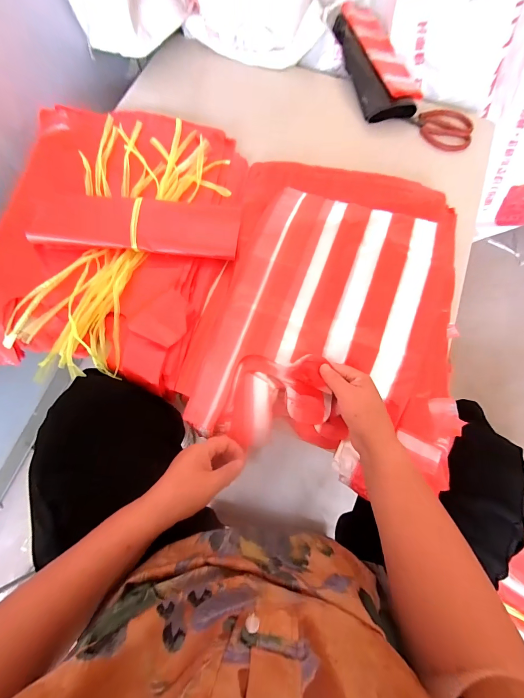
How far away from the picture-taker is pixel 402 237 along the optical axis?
0.533 meters

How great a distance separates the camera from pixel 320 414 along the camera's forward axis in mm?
447

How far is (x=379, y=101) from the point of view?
0.666 metres

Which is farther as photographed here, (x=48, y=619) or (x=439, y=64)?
(x=439, y=64)

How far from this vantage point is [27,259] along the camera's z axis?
0.537 metres

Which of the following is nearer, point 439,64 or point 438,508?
point 438,508

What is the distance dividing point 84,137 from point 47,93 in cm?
15.1

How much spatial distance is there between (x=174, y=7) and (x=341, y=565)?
1076mm

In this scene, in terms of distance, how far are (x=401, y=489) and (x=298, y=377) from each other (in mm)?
184

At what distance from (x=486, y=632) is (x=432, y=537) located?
0.075 metres

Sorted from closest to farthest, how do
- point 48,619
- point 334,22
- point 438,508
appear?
point 48,619
point 438,508
point 334,22

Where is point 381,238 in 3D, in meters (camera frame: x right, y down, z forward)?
(0.202, -0.188, 0.532)

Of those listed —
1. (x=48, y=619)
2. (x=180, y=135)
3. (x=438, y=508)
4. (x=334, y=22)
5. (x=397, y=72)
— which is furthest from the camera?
(x=334, y=22)

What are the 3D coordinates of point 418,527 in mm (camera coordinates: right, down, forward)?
(162, 185, 324)

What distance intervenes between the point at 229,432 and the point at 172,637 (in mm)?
250

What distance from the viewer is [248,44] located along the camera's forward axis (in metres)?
0.723

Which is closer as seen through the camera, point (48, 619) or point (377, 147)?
point (48, 619)

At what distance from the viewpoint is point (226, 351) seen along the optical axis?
47.5 cm

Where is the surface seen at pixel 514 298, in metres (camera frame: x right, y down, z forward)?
(0.819, -0.164, 1.018)

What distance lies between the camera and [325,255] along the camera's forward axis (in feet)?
1.723

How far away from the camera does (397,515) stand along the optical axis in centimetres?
34.0

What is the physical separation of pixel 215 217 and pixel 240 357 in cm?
28.9

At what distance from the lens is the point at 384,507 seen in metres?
0.354
